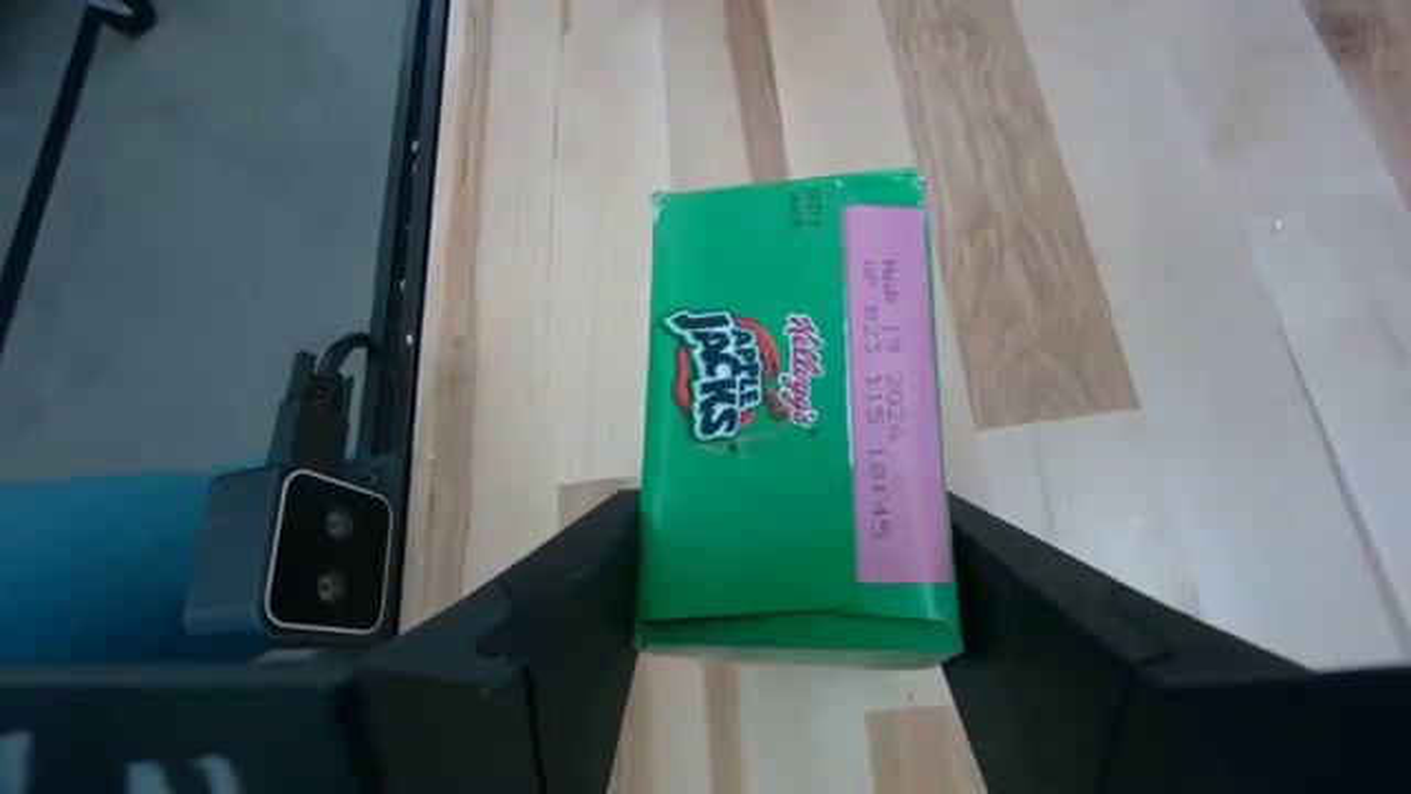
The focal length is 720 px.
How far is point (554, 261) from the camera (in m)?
0.270
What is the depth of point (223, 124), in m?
1.653
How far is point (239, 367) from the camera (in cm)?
138.6
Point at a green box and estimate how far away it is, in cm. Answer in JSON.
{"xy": [796, 521], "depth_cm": 9.3}
